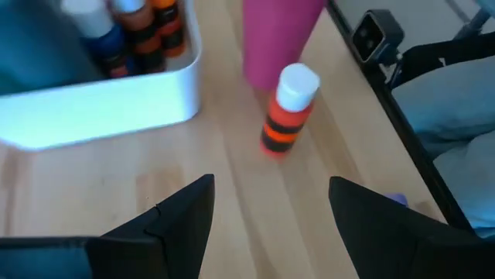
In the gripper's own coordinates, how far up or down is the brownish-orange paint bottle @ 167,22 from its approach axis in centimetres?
up: 8.3
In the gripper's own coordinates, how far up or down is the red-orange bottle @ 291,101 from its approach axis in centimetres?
up: 2.3
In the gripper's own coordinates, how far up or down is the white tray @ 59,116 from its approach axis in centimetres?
up: 0.7
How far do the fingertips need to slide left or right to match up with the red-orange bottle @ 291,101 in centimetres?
right: 1.8
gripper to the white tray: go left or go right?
left
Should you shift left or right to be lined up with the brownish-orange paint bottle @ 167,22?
left
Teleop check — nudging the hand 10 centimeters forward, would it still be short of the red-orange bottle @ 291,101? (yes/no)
no
